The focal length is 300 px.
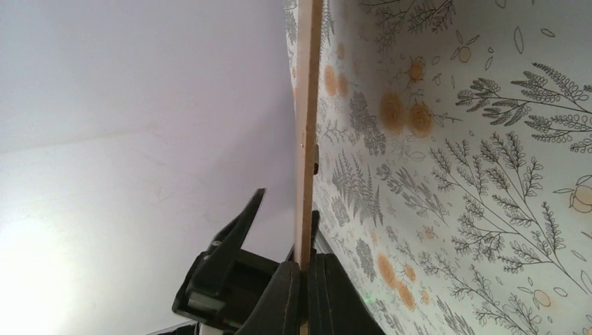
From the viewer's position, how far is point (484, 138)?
183mm

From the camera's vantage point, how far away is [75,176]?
1.961 ft

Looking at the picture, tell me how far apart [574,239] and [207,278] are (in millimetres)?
215

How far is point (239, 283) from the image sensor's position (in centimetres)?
24.6

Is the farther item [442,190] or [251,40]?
[251,40]

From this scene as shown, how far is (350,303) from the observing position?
62 mm

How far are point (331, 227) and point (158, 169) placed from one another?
1.264 feet

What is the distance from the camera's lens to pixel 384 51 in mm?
263

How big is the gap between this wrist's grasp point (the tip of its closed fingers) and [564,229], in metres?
0.142

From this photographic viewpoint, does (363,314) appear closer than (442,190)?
Yes

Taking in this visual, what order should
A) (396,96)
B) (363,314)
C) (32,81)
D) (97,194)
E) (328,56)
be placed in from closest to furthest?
(363,314) → (396,96) → (328,56) → (32,81) → (97,194)

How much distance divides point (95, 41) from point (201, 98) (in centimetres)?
19.7

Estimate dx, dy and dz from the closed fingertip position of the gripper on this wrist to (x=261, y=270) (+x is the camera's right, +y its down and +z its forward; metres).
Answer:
(-0.033, 0.053, 0.163)

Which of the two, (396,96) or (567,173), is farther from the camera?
(396,96)

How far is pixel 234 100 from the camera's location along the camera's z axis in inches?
24.63

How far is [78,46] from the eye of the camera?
515 millimetres

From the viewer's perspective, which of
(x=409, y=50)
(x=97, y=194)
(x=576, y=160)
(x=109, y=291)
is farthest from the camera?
(x=109, y=291)

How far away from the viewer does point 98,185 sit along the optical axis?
0.618 m

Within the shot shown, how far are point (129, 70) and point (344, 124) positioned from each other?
1.396 ft

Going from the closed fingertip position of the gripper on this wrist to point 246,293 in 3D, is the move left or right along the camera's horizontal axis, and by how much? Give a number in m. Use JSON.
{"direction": "left", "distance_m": 0.042}

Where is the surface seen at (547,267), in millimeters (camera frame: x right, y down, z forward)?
(136, 53, 161)

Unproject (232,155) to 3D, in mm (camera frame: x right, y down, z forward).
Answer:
(-147, -32, 674)

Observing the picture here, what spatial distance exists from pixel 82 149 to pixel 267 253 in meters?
0.494

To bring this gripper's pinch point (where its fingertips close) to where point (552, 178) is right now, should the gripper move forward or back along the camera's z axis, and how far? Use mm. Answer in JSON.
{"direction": "forward", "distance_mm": 53}

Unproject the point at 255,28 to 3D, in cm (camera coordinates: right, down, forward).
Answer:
(-8.1, -27.5, 57.9)

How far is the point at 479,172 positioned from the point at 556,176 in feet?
0.153

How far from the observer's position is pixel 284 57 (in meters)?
0.613
